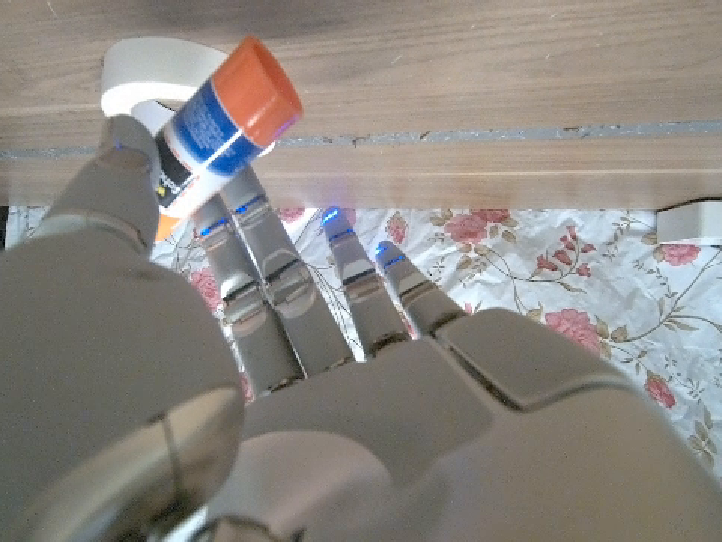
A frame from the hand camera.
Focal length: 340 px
Ranking the point at 594,74 and the point at 643,313 by depth, the farther comes out as the point at 643,313.
Ranking the point at 199,83 and the point at 200,157 by depth, the farther comes out as the point at 199,83.
Along the camera's viewing axis, the point at 60,41 is 179 mm out.
Seen from the camera, the point at 703,35 lies at a depth of 187 mm.
Seen from the camera, the point at 54,50 lies at a depth of 186 mm.
